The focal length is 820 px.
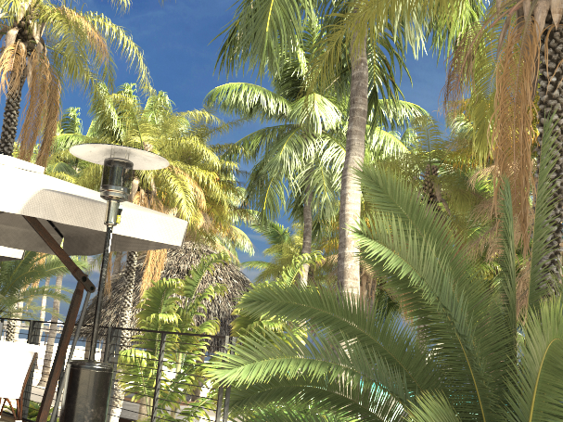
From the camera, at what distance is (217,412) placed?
5.58 metres

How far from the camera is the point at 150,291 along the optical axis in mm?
14956

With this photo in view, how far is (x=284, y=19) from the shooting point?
13.8 metres

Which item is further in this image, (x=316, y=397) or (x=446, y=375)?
(x=316, y=397)

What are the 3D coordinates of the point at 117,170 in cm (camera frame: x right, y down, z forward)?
(-113, -28, 561)

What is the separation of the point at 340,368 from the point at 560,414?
4.85ft

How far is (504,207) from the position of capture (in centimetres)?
748

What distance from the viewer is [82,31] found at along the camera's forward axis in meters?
18.9

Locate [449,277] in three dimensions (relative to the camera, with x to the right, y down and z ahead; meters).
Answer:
(1.22, 0.49, 6.13)

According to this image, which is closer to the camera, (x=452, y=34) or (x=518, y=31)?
(x=518, y=31)

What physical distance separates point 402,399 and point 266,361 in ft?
3.74

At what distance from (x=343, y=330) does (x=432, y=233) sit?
3.59 ft

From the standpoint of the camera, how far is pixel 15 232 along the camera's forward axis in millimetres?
8055

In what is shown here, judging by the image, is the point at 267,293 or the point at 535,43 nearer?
the point at 267,293

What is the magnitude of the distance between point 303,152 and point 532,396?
24.0m

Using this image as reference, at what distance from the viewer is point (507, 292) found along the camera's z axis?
7.01m

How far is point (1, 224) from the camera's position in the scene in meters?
7.96

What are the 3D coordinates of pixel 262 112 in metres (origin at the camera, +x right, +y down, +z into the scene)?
(-0.74, -3.90, 32.57)

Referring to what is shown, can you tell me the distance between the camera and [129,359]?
13.9m

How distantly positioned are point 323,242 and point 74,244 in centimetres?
3198

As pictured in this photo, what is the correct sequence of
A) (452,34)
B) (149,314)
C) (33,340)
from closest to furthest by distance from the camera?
(33,340)
(149,314)
(452,34)

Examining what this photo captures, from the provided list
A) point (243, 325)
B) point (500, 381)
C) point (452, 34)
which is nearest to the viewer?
point (500, 381)

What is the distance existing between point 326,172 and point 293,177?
13.0 feet
